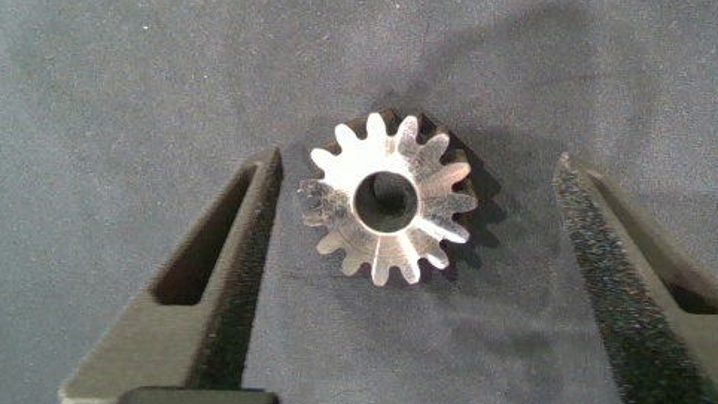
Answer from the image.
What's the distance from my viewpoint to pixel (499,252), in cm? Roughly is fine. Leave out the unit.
14
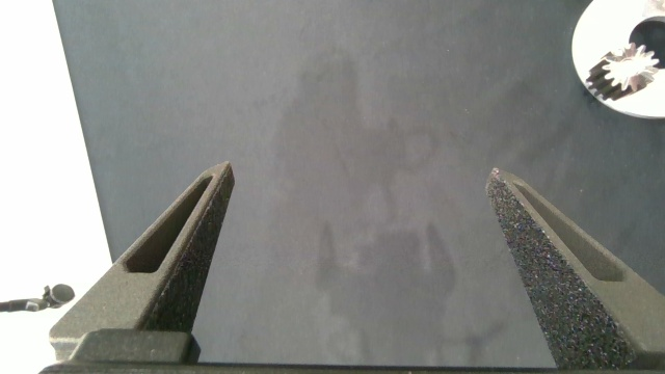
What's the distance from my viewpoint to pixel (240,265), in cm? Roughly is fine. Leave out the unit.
35
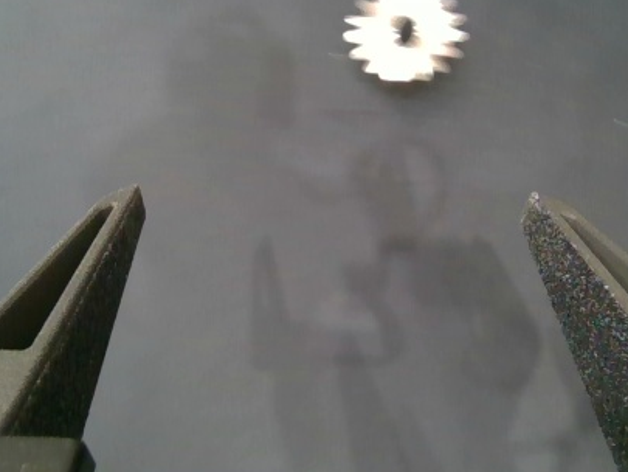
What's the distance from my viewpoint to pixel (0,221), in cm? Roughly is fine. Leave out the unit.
26
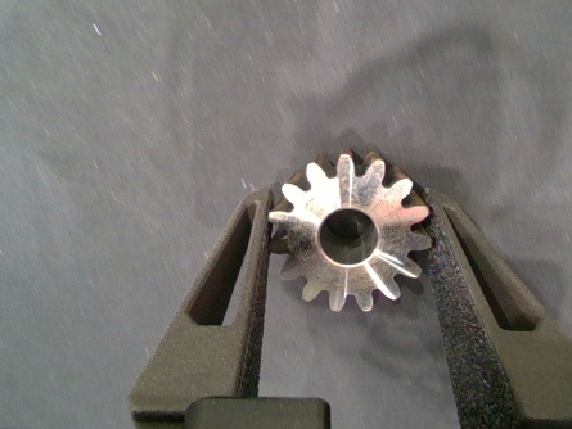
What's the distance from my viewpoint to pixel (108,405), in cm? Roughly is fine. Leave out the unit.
16
